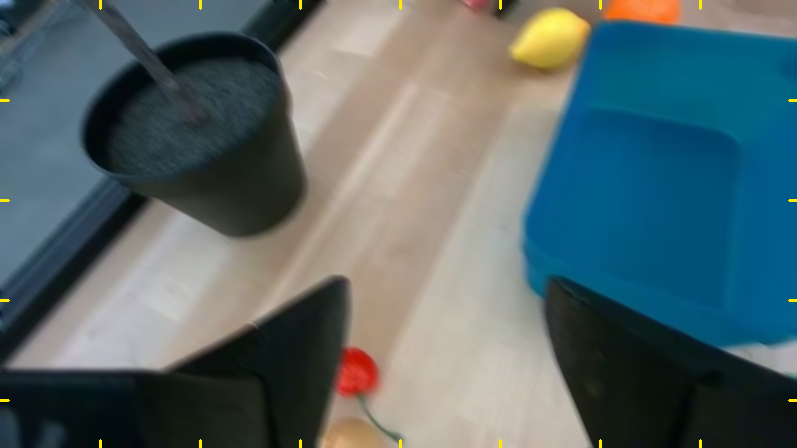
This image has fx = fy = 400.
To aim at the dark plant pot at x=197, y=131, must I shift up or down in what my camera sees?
That's a move up.
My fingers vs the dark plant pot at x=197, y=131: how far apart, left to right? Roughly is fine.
Maybe 13cm to the left.
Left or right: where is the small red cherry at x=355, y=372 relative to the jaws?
It's left for the small red cherry at x=355, y=372.
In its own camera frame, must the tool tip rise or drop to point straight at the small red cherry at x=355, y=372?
Nudge it down.
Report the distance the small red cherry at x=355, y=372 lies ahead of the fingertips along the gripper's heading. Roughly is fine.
It's 8cm.
